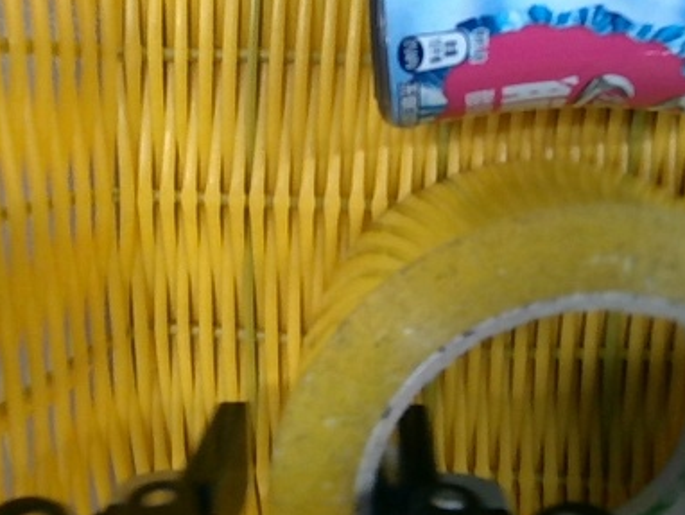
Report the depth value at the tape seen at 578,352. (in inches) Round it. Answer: 7
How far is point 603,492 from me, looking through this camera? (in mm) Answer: 180
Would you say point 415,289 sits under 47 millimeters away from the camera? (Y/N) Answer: N
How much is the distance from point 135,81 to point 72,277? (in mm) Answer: 46
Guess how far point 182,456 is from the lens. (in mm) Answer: 183
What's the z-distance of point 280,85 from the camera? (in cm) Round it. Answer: 15
